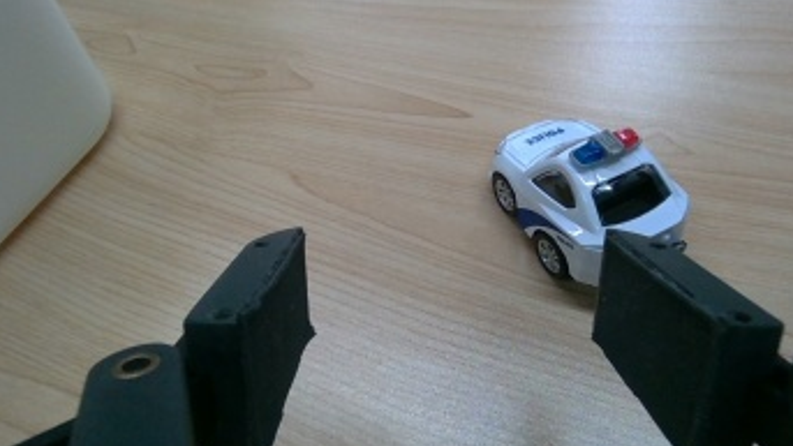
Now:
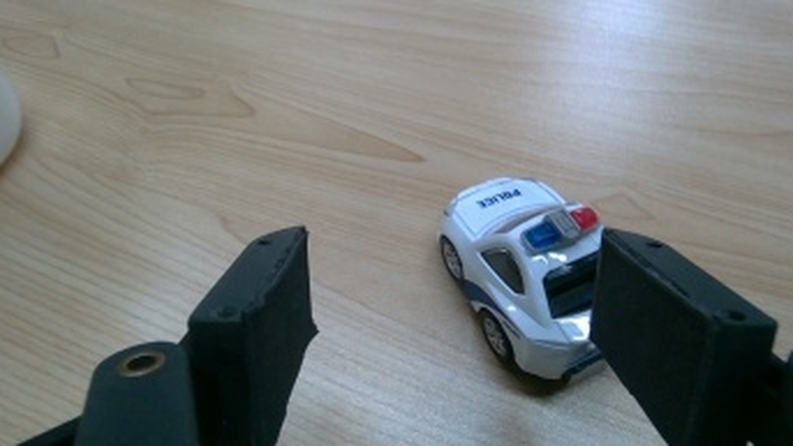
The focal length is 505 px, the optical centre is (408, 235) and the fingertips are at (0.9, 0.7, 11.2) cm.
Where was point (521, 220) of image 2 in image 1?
[568, 146]
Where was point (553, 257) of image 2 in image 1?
[600, 172]
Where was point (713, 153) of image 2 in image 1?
[747, 93]
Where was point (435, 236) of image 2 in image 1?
[487, 178]
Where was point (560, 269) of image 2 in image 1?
[606, 183]
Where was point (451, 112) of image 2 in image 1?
[493, 72]
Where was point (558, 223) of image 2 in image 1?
[602, 141]
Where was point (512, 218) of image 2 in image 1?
[559, 146]
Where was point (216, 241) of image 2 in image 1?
[289, 195]
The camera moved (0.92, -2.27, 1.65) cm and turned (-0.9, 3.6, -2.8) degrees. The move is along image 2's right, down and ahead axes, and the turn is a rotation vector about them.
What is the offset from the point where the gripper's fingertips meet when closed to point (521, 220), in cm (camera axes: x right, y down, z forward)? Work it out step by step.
In image 1: (568, 146)
Lens distortion: small
Corrected for the turn = (568, 146) rotated by (0.9, -3.6, 2.8) degrees = (538, 147)
Shift in y = 147 - 220 = -73 px
Pixels from centre = 147 - 235 = -88 px
Depth = (focal length * move down - pixels from centre * move ahead) / shift = (505 * (-2.27) - (-88) * 1.65) / (-73) = (-1146.35 - (-145.2)) / (-73) = -1001.15 / (-73) = 13.7 cm
Right of the camera = (x - centre x) * depth / focal length = (521 - 408) * 13.7 / 505 = 3.1 cm
Down from the camera = (y - centre y) * depth / focal length = (220 - 235) * 13.7 / 505 = -0.4 cm
From the fingertips = (right, down, depth) - fingertips = (3.1, -0.4, 13.7) - (0.9, 0.7, 11.2) = (2.2, -1.1, 2.5) cm
Between the fingers? no
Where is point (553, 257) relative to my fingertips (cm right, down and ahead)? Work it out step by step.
In image 1: (600, 172)
Lens distortion: small
Corrected for the turn = (600, 172) rotated by (0.9, -3.6, 2.8) degrees = (568, 174)
Shift in y = 174 - 257 = -83 px
Pixels from centre = 174 - 235 = -61 px
Depth = (focal length * move down - pixels from centre * move ahead) / shift = (505 * (-2.27) - (-61) * 1.65) / (-83) = (-1146.35 - (-100.65)) / (-83) = -1045.7 / (-83) = 12.6 cm
Right of the camera = (x - centre x) * depth / focal length = (553 - 408) * 12.6 / 505 = 3.6 cm
Down from the camera = (y - centre y) * depth / focal length = (257 - 235) * 12.6 / 505 = 0.5 cm
From the fingertips = (right, down, depth) - fingertips = (3.6, 0.5, 12.6) - (0.9, 0.7, 11.2) = (2.7, -0.2, 1.4) cm
Between the fingers? maybe
